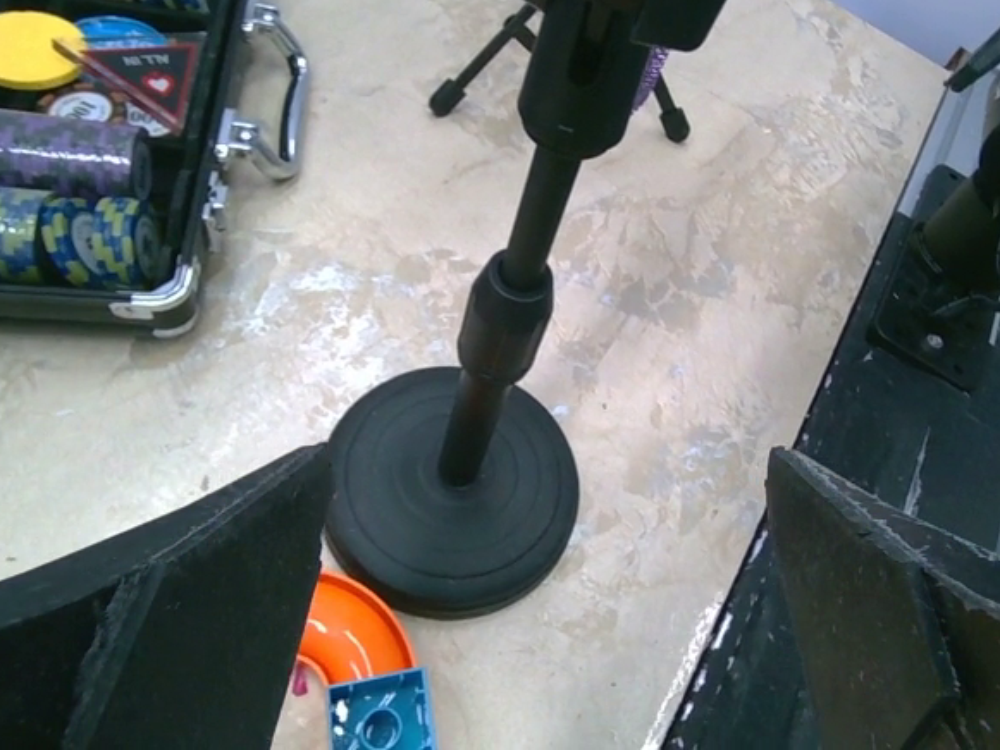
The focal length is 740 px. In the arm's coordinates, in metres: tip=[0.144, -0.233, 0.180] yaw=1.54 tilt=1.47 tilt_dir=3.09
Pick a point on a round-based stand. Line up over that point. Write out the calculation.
Round-based stand: at (451, 494)
Spot straight below the gripper: (451, 660)
Offset right in the picture ≈ -0.009 m
Offset up in the picture ≈ 0.060 m
Picture right, in the arm's axes = (cos(yaw), sin(yaw)) = (cos(1.54), sin(1.54)) = (0.031, 1.000)
Picture up, in the arm's axes = (-sin(yaw), cos(yaw)) = (-1.000, 0.031)
Move = offset right × picture right + offset up × picture up = -0.009 × (0.031, 1.000) + 0.060 × (-1.000, 0.031) = (-0.060, -0.007) m
Goal = tip + move = (0.144, -0.233) + (-0.060, -0.007) = (0.084, -0.240) m
Length of the move = √((-0.060)² + (-0.007)²) = 0.060 m
Already lined up (within 0.02 m)? 0.060 ≥ 0.02, so no
